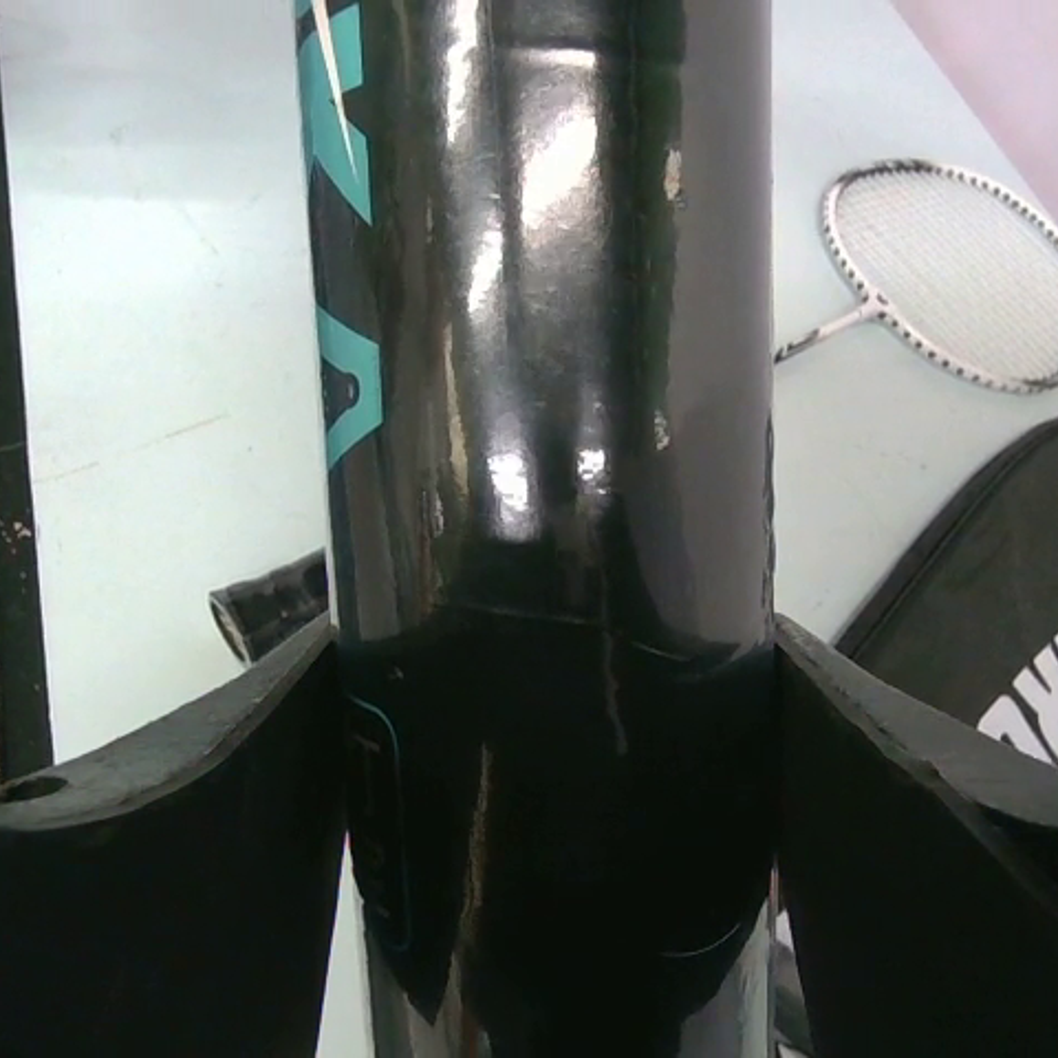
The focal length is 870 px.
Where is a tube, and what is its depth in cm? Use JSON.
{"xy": [541, 170], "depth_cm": 9.4}
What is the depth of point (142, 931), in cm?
6.6
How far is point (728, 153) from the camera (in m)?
0.10
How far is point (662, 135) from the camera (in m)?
0.10
